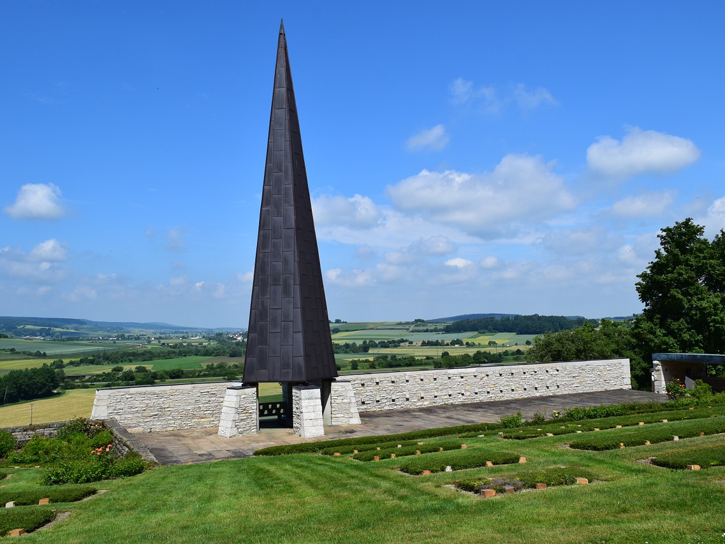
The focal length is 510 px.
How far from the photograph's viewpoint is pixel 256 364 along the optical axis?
17.1 meters

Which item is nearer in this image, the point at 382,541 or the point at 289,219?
the point at 382,541

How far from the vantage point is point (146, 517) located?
7434 mm

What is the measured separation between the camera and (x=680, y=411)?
52.0 ft

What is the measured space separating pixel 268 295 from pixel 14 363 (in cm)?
6964

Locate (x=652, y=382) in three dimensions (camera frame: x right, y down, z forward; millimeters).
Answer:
(13966, 5346, 24675)

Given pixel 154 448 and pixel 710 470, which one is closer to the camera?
pixel 710 470

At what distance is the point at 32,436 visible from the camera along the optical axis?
626 inches

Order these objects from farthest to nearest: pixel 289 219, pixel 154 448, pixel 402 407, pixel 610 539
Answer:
pixel 402 407
pixel 289 219
pixel 154 448
pixel 610 539

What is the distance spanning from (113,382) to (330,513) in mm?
47128

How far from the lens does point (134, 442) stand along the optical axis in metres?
13.8

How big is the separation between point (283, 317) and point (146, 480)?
7792 millimetres

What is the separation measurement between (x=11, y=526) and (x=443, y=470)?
268 inches

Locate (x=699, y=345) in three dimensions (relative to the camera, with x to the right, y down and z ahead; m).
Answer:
(18.23, 3.97, 27.76)

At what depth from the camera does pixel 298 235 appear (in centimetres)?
1785

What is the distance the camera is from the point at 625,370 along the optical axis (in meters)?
26.0

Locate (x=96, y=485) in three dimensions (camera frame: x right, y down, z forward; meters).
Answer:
(-5.19, 4.16, 9.94)

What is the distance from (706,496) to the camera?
6.56 m

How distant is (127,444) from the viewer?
44.2 ft

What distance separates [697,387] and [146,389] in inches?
862

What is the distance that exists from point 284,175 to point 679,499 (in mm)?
14823

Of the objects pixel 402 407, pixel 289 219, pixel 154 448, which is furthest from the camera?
pixel 402 407

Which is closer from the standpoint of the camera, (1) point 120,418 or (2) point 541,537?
(2) point 541,537
